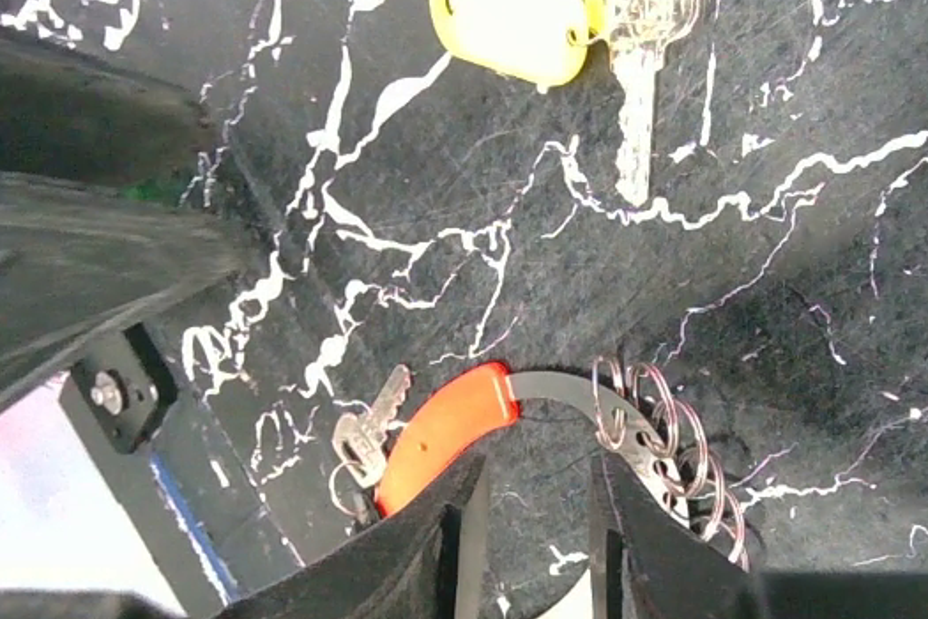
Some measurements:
- how far do I still have to push forward to be even with the yellow tag near (508, 6)
Use cm.
- 8.4 centimeters
- Is the pointing axis of your fingers within 3 centimeters of the yellow tag near (508, 6)? (Y/N)
- N
